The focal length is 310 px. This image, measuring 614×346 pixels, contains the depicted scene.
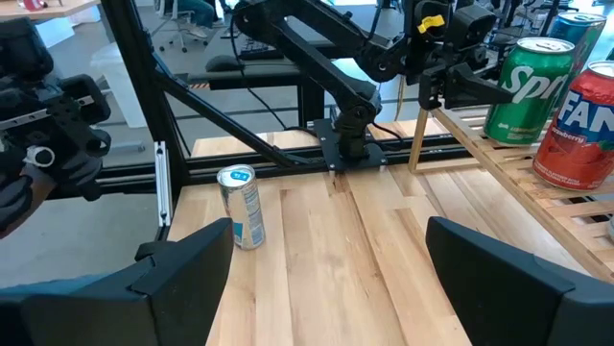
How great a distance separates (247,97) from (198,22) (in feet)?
6.09

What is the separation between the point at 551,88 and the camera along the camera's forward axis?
346mm

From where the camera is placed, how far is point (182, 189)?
61.9cm

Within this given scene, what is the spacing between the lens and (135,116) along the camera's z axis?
249.5 centimetres

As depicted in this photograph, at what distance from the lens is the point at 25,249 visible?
1.45 meters

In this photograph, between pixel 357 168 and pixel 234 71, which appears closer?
pixel 357 168

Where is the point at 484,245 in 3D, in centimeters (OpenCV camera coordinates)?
(4.6, 1.8, 7.9)

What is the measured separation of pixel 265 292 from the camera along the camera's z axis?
0.43m

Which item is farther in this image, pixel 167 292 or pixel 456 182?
pixel 456 182

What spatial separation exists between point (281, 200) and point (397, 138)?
0.31 metres

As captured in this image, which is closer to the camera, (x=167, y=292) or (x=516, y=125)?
(x=167, y=292)

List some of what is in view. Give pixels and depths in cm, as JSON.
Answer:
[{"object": "loose can", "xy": [240, 208], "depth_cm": 43.8}]

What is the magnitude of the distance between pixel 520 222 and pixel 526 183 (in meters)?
0.22

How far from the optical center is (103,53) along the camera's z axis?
2.23m

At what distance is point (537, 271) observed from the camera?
65mm

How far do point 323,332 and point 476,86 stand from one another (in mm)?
364

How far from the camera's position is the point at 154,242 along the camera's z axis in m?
0.50

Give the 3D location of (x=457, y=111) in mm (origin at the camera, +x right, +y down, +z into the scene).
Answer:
(243, -100, 489)
